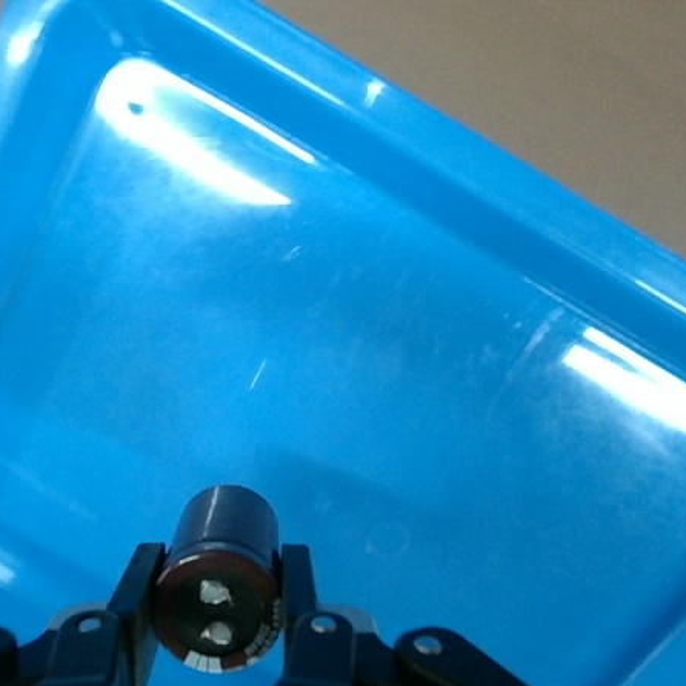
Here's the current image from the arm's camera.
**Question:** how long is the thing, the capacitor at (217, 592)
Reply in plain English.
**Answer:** Maybe 47 millimeters.

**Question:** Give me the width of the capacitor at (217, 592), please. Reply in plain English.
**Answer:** I'd estimate 28 millimeters.

